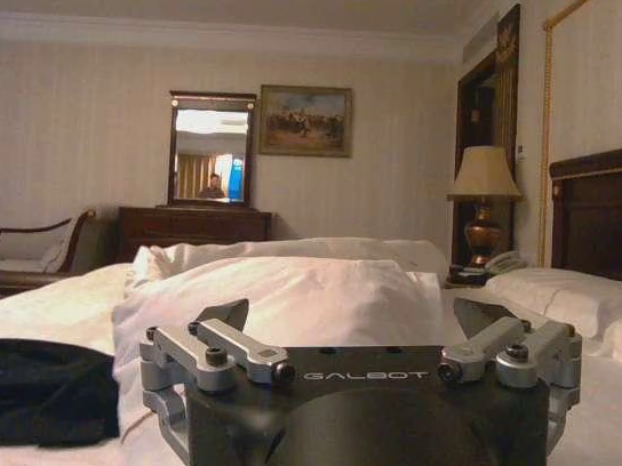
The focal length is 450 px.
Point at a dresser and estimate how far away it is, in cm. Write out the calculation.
Location: (164, 226)
Endpoints: (119, 234), (269, 234)
Apparent span = 269 - 119 = 150 px
Actual span ≈ 106.5 cm
Distance = focal length × actual span / apparent span = 450 × 106.5 / 150 = 319.5 cm
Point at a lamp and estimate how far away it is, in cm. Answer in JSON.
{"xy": [484, 181], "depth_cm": 243.3}
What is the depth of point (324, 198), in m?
3.72
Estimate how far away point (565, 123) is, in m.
2.14
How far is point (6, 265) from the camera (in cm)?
318.6
